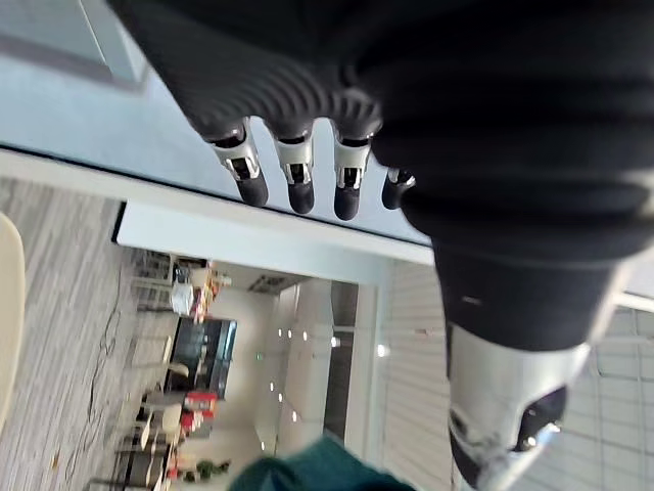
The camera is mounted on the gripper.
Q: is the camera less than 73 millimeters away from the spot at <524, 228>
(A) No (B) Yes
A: B
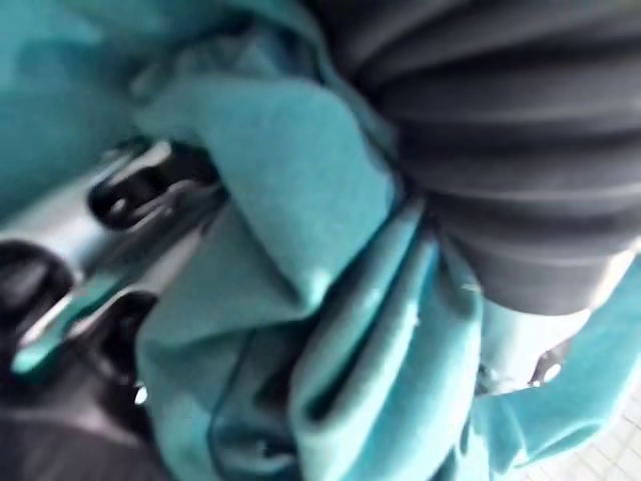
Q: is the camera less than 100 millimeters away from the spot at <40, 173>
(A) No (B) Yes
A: B
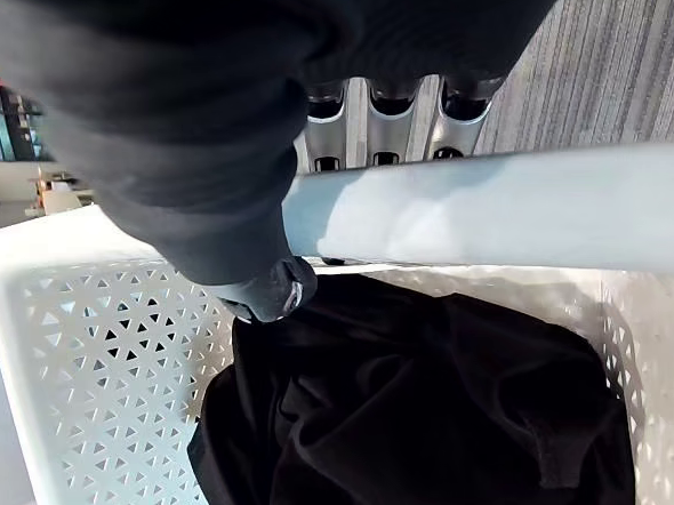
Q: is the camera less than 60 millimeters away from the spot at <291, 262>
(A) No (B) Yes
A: A
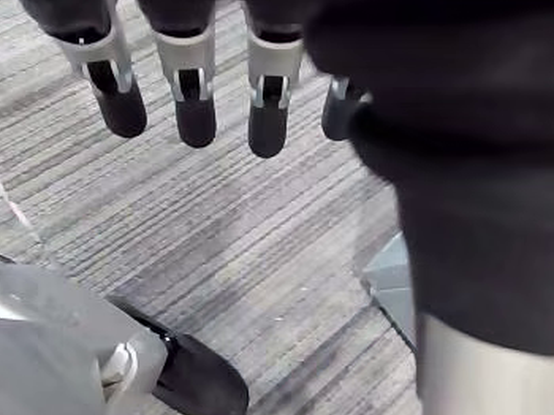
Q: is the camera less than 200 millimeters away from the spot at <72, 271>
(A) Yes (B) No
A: B
